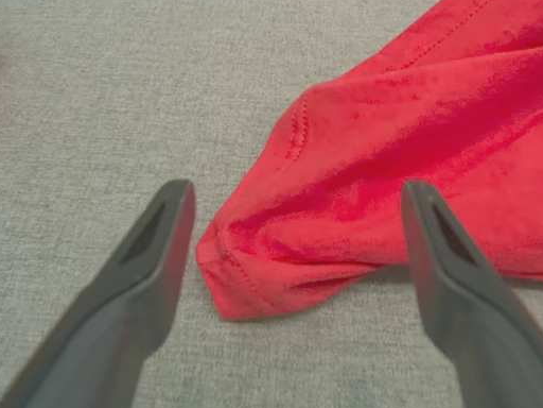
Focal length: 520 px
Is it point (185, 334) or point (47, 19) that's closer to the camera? Point (185, 334)
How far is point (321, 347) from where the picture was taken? 15.5 cm
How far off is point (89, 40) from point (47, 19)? 3.5 cm
